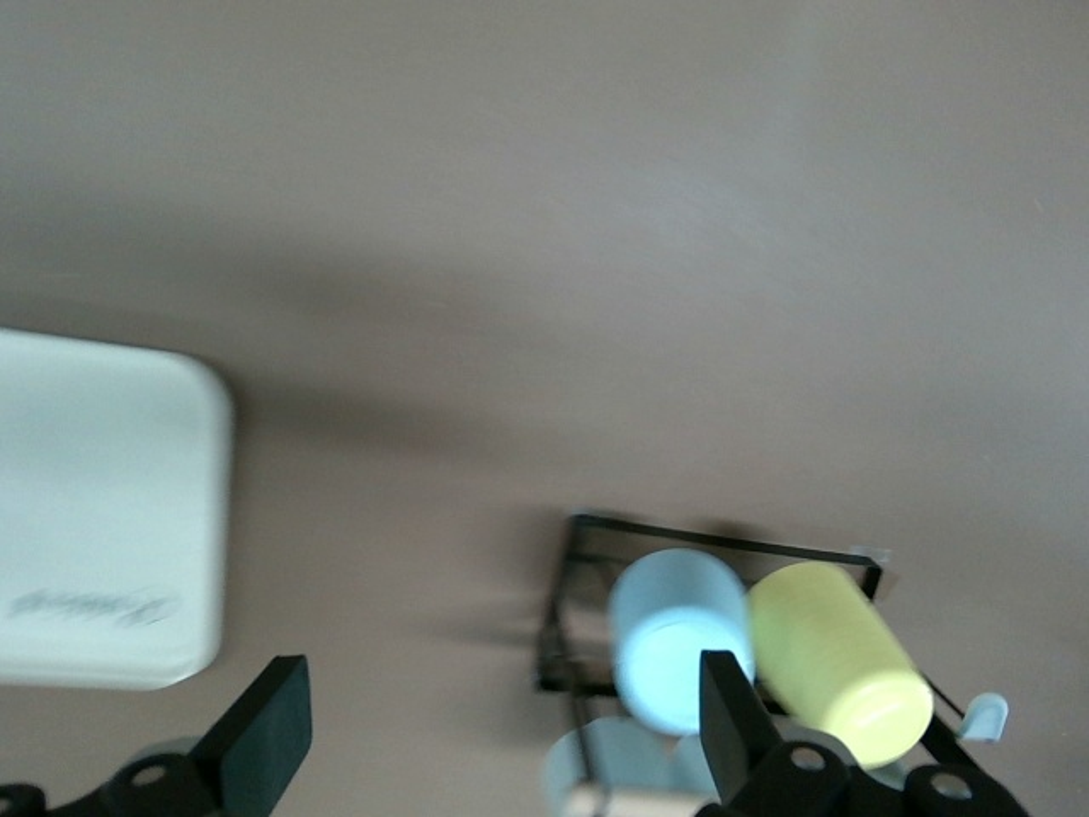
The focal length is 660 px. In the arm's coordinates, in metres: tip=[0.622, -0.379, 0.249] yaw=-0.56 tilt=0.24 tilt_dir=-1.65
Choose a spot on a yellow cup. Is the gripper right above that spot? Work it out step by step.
Yellow cup: at (834, 662)
Spot straight below the gripper: (486, 394)
Offset right in the image ≈ 0.160 m
Offset up in the image ≈ -0.100 m
Image right, in the arm's axes = (cos(yaw), sin(yaw)) = (cos(-0.56), sin(-0.56)) = (0.847, -0.531)
Image up, in the arm's axes = (-sin(yaw), cos(yaw)) = (0.531, 0.847)
Move = offset right × image right + offset up × image up = 0.160 × (0.847, -0.531) + (-0.100) × (0.531, 0.847) = (0.082, -0.170) m
New position = tip + move = (0.622, -0.379) + (0.082, -0.170) = (0.704, -0.549) m
Length of the move = √(0.082² + (-0.170)²) = 0.189 m
Lined up (within 0.02 m)? 0.189 ≥ 0.02, so no
